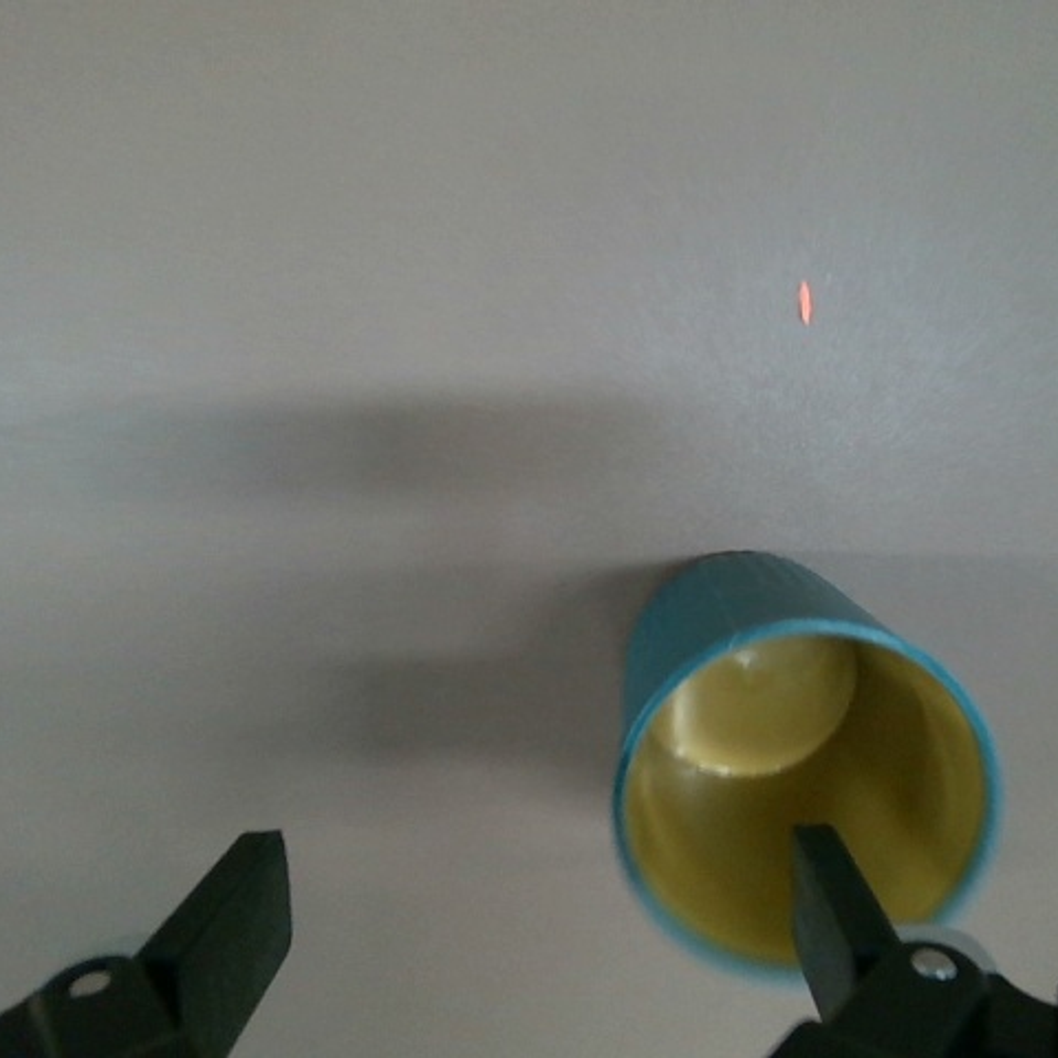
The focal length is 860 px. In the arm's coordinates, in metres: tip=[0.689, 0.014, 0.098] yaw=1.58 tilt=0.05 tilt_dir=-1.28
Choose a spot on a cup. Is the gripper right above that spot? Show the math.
Cup: pixel (779, 710)
Where the gripper would land: (574, 682)
Offset right in the image ≈ 0.062 m
Offset up in the image ≈ -0.008 m
Image right, in the arm's axes = (cos(yaw), sin(yaw)) = (cos(1.58), sin(1.58)) = (-0.009, 1.000)
Image up, in the arm's axes = (-sin(yaw), cos(yaw)) = (-1.000, -0.009)
Move = offset right * image right + offset up * image up = 0.062 * (-0.009, 1.000) + (-0.008) * (-1.000, -0.009) = (0.007, 0.062) m
Target = tip + move = (0.689, 0.014) + (0.007, 0.062) = (0.696, 0.076) m
Length of the move = sqrt(0.007^2 + 0.062^2) = 0.062 m
Lined up (within 0.02 m)? 0.062 >= 0.02, so no
